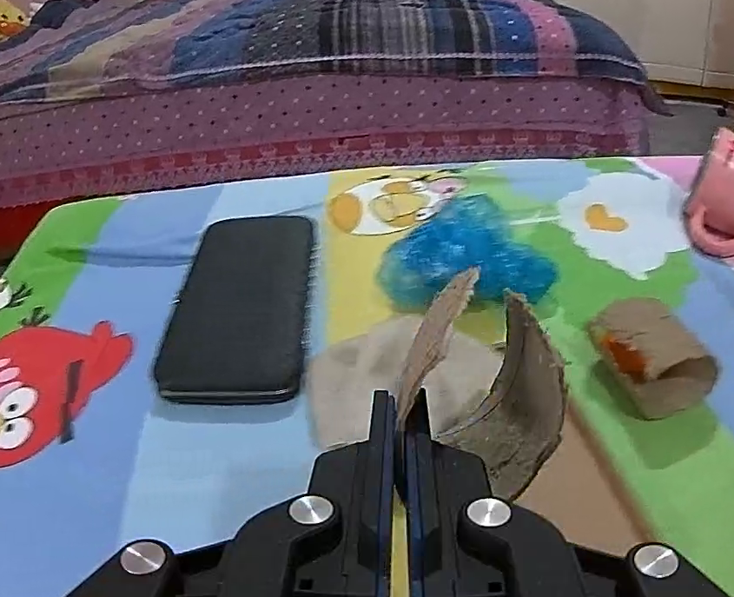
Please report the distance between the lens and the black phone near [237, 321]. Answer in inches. 11.4 inches
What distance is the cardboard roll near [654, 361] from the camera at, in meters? 0.215 meters
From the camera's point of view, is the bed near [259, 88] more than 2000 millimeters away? no
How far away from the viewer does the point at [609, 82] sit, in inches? 38.2 inches
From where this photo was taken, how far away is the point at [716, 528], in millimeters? 179 millimeters
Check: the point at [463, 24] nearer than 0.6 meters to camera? no
